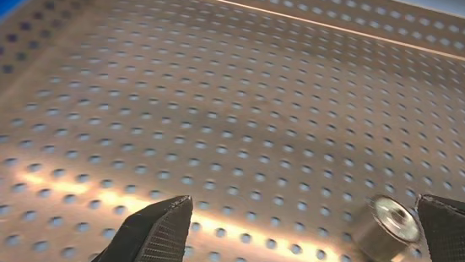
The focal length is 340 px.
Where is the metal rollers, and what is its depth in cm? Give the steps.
Location: (383, 228)
Edge pixels: (358, 251), (405, 209)
Size in the image = sqrt((405 - 358)^2 + (251 - 209)^2) = 63 px
Physical size ≈ 4.2 cm
Depth = focal length * physical size / size in the image = 340 * 4.2 / 63 = 22.7 cm
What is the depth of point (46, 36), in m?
0.281
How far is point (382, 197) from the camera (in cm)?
22.6
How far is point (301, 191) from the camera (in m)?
0.247
